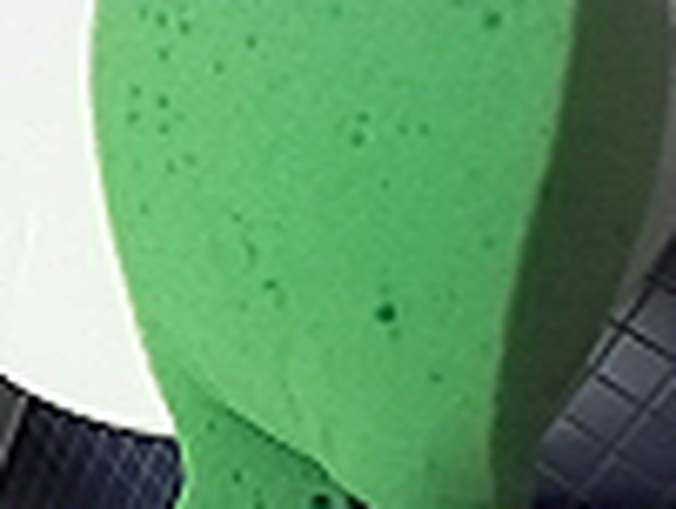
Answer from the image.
**Point [645, 405] vs point [117, 505]: is the first one farther from the camera?
A) No B) Yes**
A

**How far does the camera sit from point [97, 284]?
A) 21 centimetres B) 11 centimetres**
A

**Compute the depth of point [97, 465] in camera coordinates.
A) 56 centimetres B) 100 centimetres**
B

